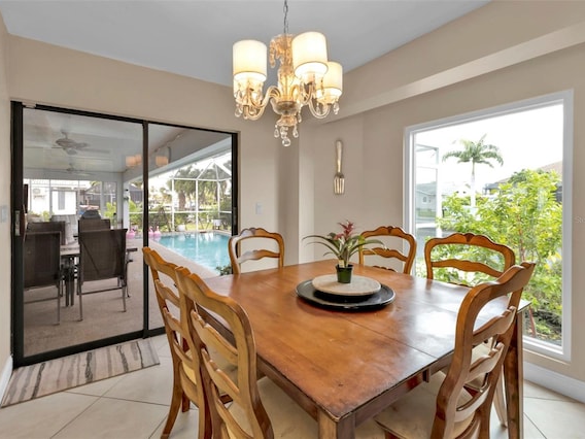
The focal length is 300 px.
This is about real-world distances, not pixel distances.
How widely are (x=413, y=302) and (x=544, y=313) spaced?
5.15ft

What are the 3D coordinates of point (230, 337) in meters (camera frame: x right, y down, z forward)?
(-0.25, 0.46, 1.16)

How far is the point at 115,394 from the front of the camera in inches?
78.5

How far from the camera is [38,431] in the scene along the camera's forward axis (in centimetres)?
165

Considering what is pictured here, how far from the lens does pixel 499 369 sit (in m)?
1.13

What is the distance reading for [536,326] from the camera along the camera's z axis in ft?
7.60

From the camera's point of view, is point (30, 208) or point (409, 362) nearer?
point (409, 362)

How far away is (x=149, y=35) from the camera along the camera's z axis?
219 centimetres

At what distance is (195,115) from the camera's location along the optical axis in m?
2.94

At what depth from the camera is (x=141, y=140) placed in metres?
2.79

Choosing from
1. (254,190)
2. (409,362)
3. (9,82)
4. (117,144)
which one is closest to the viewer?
(409,362)

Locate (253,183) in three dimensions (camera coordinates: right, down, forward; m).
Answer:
(-0.45, -0.41, 3.38)

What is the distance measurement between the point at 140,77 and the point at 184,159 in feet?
2.76

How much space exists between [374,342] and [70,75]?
2.90 metres

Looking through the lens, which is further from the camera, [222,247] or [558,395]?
[222,247]

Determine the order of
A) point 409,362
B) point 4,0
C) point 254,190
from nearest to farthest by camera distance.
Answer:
point 409,362 → point 4,0 → point 254,190

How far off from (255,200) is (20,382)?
2458 mm

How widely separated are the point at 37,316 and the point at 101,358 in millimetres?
624

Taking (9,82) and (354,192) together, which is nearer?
(9,82)

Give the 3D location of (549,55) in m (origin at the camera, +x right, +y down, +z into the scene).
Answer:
(1.74, -1.12, 2.09)

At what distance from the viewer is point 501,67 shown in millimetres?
2066

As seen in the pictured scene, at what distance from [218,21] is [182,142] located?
1351mm

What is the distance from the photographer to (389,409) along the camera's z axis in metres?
1.12
